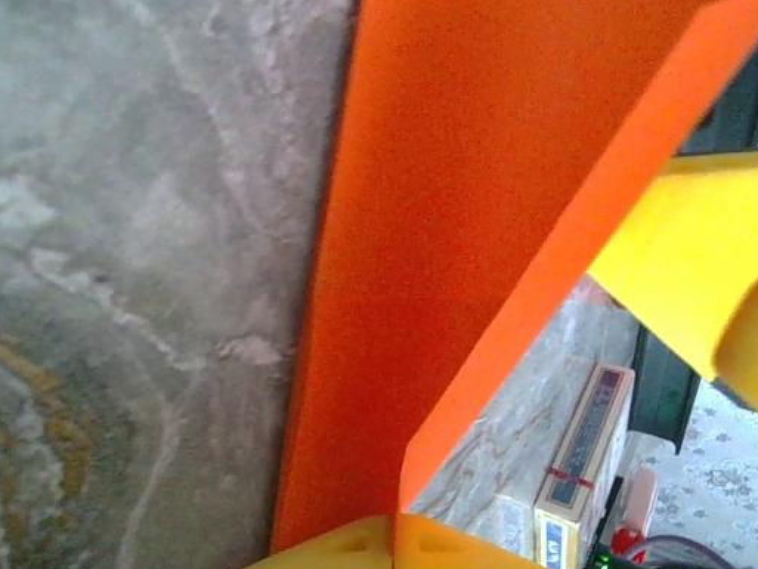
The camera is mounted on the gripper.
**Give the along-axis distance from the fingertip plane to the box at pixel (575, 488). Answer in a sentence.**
It's 11.8 cm.

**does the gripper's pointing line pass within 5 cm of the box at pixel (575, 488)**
No.

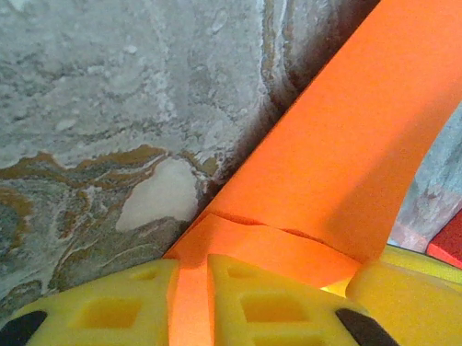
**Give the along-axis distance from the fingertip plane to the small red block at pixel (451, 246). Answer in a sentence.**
It's 15.6 cm.

